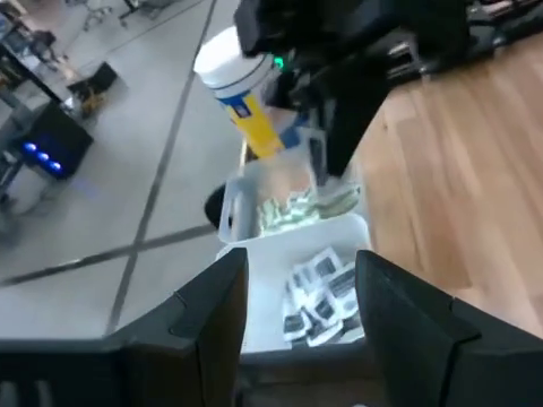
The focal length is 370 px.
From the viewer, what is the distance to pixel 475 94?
52.9cm

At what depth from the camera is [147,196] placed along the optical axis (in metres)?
2.443

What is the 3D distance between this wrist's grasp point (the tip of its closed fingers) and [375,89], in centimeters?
20.1

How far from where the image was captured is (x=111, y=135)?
3.362 meters

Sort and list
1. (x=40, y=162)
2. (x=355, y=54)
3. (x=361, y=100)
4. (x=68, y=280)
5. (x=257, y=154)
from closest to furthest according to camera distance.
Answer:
(x=355, y=54) < (x=361, y=100) < (x=257, y=154) < (x=68, y=280) < (x=40, y=162)

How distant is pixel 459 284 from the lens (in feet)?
1.267

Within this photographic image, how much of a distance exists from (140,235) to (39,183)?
6.174ft

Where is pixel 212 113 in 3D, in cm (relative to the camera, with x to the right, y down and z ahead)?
(-44.1, -67.0, 274.0)

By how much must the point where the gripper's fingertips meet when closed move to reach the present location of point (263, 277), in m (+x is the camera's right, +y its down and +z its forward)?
(-0.023, 0.082, 0.393)

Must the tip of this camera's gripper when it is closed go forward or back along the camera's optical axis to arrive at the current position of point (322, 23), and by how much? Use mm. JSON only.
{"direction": "forward", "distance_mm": 153}

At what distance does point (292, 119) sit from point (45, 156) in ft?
10.297

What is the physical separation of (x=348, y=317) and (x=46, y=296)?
2.457 m

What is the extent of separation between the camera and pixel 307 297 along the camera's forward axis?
0.425m

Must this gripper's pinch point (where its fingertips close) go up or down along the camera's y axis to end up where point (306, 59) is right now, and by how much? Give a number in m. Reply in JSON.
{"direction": "up", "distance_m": 0.132}

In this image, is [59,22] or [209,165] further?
[59,22]

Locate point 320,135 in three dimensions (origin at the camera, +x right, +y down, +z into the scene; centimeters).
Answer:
(3.8, -5.2, 28.1)

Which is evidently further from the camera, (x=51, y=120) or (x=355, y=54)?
(x=51, y=120)

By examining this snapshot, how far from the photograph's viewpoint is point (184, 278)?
181.0cm

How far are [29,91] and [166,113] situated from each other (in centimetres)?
186.1

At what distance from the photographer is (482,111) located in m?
0.505

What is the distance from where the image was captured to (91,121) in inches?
150.03

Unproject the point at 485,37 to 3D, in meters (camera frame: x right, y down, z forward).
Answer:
(0.328, -0.253, 0.552)

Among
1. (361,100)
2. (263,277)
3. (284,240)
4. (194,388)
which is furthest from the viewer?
(263,277)

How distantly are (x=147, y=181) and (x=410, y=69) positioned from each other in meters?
2.238

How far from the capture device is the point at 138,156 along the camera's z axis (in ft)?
9.357

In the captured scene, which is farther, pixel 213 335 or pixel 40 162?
pixel 40 162

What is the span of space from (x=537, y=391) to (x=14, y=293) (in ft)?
10.149
